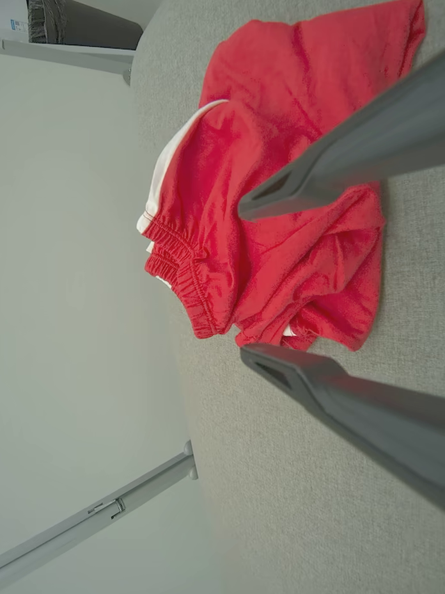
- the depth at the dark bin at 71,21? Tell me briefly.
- I'd estimate 35.5 inches.
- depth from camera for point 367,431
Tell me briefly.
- It's 2.5 inches away.
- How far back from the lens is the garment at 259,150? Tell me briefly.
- Estimated at 7.1 inches.
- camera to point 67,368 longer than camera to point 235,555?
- yes
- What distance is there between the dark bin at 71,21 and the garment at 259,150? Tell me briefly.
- It's about 44.8 inches.
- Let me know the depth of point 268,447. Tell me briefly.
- Somewhere near 12.0 inches.
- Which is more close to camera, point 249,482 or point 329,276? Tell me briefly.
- Point 329,276 is the nearer one.
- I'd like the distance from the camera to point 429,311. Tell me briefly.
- About 7.0 inches.
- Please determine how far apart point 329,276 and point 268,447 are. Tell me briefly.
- Best guess: 7.9 inches.
